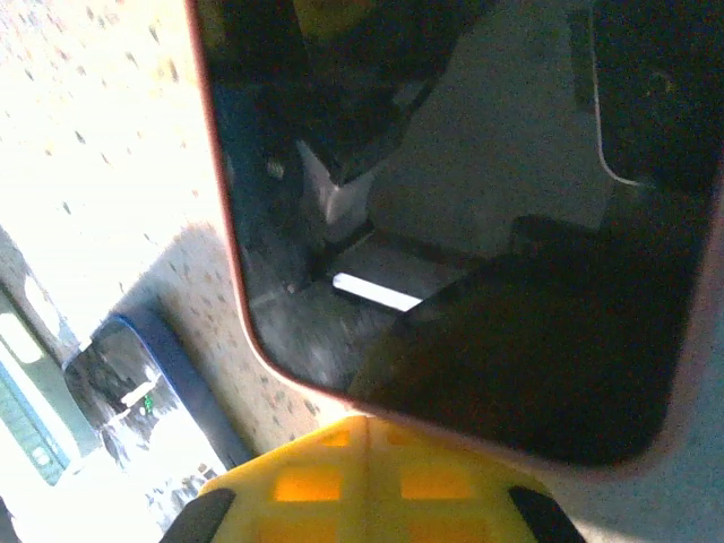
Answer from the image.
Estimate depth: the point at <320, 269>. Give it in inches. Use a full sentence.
From where the picture was taken, the point at <320, 269> is about 3.4 inches away.
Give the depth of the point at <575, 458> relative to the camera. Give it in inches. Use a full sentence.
From the viewpoint of this photo, the point at <575, 458> is 2.7 inches away.
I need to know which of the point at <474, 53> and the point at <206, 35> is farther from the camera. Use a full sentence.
From the camera's viewpoint, the farther of the point at <474, 53> and the point at <206, 35> is the point at <206, 35>.
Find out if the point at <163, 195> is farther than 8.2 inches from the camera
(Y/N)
N.
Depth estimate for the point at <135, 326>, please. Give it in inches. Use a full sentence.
From where the picture was taken, the point at <135, 326> is about 4.4 inches away.
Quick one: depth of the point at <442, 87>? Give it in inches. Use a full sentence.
Along the camera's viewing axis, the point at <442, 87> is 2.6 inches out.
